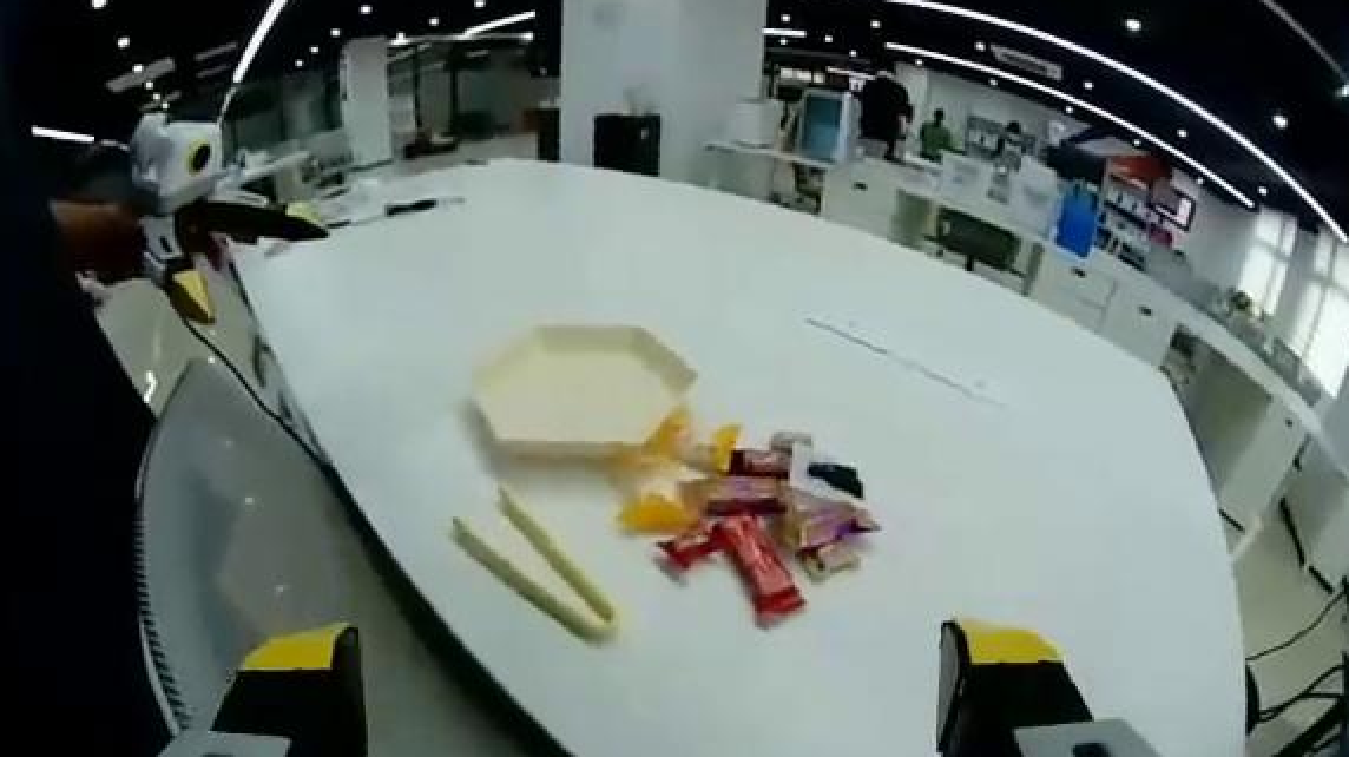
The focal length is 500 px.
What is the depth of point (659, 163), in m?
2.868
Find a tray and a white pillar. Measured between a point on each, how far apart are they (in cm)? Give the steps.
Tray: at (574, 390), depth ≈ 48.9 cm
White pillar: at (626, 55), depth ≈ 259.3 cm
Difference across the image ≈ 226.9 cm
Depth difference = 259.3 − 48.9 = 210.4 cm
Straight-line distance = √(difference across the image² + depth difference²) = √(226.9² + 210.4²) = 309.4 cm
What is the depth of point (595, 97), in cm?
288.9
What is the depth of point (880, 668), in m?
0.266
